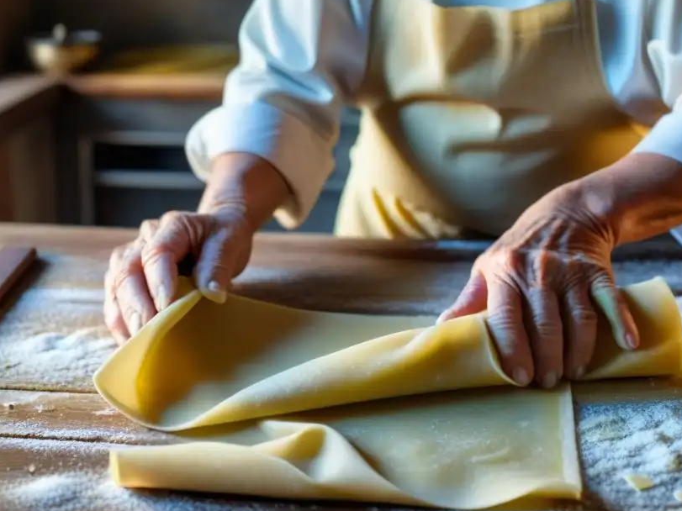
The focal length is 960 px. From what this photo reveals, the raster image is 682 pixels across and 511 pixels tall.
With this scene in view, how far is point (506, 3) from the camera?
3.95 ft

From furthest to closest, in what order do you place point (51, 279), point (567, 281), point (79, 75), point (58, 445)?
point (79, 75) > point (51, 279) > point (567, 281) > point (58, 445)

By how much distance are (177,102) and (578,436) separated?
1804 mm

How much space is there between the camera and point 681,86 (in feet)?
3.73

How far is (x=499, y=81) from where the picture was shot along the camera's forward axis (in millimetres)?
1213

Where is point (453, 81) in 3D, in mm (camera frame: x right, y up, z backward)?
(144, 223, -1230)

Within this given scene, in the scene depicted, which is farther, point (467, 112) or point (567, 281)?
point (467, 112)

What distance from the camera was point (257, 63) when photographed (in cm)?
127

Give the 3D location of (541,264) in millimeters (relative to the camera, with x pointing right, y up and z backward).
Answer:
(198, -9, -940)

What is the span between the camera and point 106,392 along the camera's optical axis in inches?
33.1

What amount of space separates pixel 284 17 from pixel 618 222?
531 millimetres

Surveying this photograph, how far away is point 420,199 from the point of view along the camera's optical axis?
141 cm

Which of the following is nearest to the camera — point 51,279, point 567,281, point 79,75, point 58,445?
point 58,445

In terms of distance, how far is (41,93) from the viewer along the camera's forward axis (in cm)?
230

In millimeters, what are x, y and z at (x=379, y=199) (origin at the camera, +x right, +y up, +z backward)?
(60, 87, -1490)

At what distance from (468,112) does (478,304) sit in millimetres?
400

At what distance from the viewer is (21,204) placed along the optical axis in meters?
2.43

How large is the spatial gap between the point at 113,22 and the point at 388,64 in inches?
63.4

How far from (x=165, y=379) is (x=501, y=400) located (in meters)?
0.31

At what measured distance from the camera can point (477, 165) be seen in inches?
51.6

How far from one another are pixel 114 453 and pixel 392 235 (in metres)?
0.82

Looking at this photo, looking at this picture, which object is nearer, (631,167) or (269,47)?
(631,167)

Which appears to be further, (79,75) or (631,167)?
(79,75)
